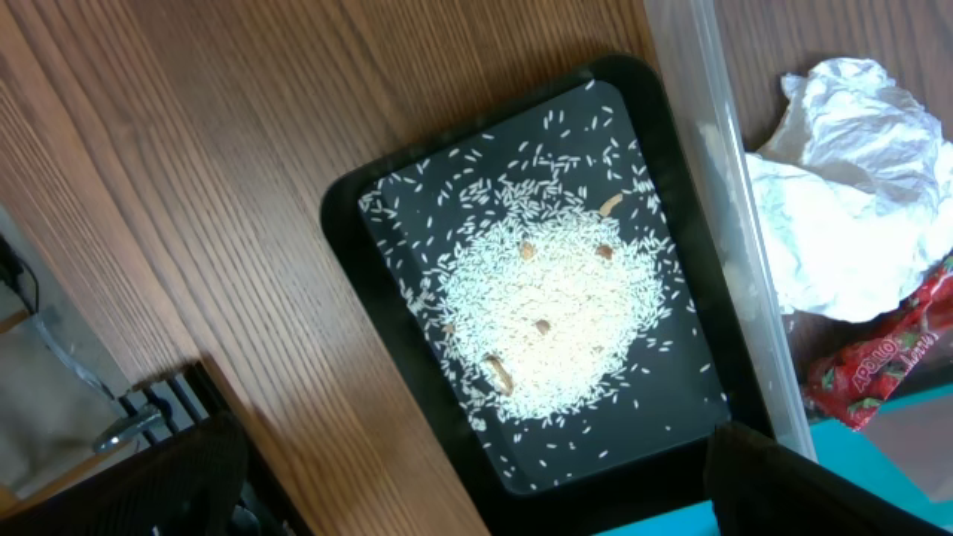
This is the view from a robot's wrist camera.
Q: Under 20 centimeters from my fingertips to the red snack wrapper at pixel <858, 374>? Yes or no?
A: no
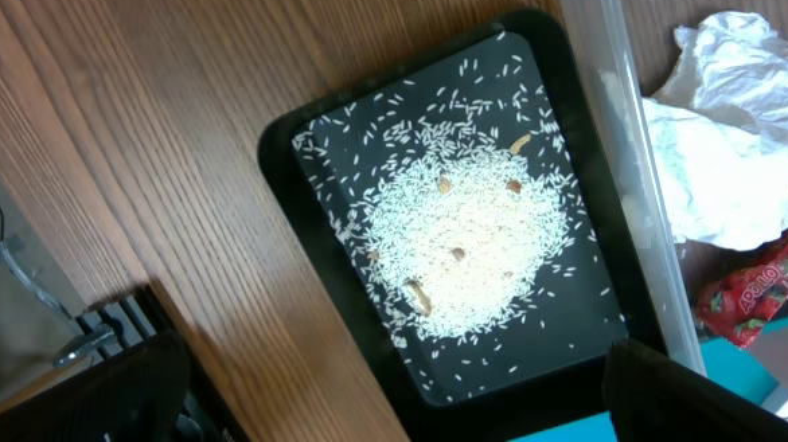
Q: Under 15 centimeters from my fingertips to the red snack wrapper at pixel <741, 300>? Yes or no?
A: no
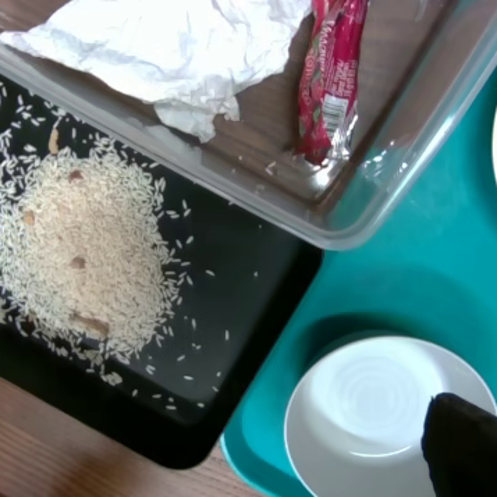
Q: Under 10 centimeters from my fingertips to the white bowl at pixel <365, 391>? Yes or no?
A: no
